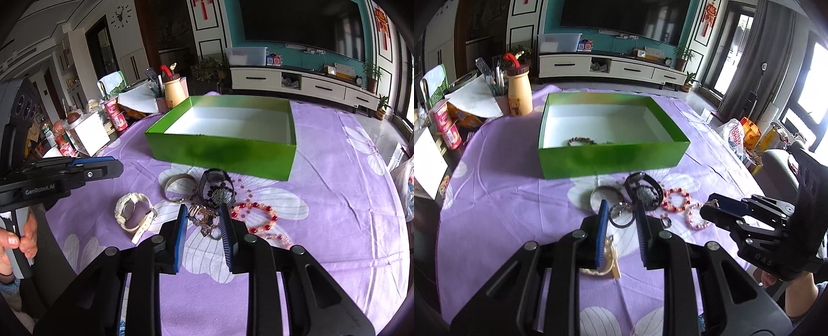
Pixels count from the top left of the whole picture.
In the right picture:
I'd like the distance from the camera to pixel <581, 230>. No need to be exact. 8 centimeters.
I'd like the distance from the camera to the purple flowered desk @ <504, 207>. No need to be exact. 20 centimeters.
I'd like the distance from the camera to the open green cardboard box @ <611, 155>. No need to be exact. 25 centimeters.
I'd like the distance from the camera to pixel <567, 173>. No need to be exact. 26 centimeters.
